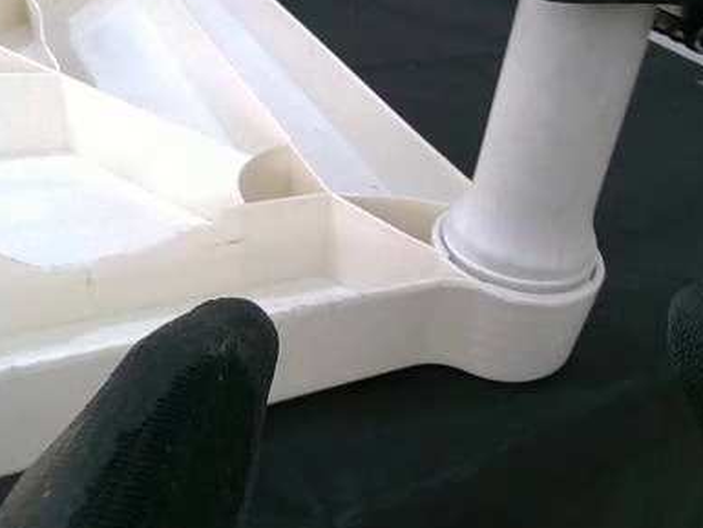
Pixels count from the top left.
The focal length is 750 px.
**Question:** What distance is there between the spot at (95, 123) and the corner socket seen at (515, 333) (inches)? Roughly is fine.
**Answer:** 7

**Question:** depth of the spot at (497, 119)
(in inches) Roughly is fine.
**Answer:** 8

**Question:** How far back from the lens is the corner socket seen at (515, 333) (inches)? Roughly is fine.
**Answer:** 9

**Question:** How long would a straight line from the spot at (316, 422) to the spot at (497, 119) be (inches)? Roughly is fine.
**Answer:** 4

